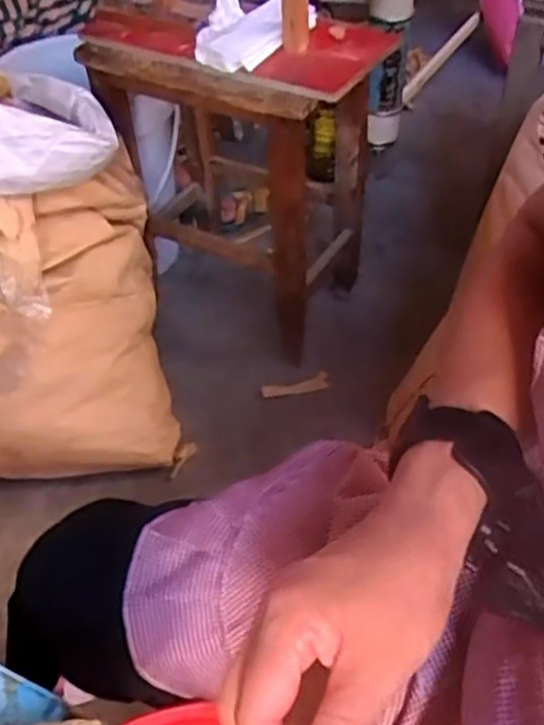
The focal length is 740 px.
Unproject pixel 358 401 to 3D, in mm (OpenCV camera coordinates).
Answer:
(130, 59, 1118)

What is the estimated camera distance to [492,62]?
5.786ft

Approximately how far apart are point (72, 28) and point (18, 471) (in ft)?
2.241

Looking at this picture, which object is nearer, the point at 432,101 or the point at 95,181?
the point at 95,181

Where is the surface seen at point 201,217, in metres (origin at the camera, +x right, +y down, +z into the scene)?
(-0.122, -0.251, 1.272)

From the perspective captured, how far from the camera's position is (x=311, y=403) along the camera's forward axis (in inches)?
43.81

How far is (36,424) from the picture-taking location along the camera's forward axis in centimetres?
91.3

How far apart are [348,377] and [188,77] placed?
0.499 meters

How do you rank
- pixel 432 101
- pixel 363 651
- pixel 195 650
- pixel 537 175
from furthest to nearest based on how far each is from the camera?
1. pixel 432 101
2. pixel 537 175
3. pixel 195 650
4. pixel 363 651

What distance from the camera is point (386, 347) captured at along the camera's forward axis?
1.175 metres

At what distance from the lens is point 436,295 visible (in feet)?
4.081

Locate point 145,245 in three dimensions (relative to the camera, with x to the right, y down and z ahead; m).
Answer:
(-0.185, -0.170, 1.072)

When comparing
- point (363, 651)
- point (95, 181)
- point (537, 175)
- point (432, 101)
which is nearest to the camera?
point (363, 651)

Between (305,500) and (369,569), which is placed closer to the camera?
(369,569)

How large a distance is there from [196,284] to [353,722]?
107.7cm

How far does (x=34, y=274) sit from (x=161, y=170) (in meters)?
0.356

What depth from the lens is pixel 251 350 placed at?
1147 millimetres

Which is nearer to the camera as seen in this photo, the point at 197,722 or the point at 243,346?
the point at 197,722

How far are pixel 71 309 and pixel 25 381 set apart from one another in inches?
4.33

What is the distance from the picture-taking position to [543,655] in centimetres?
32.3

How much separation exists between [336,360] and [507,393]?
801 millimetres

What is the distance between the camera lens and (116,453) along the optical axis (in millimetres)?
966

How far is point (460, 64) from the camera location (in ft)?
5.574
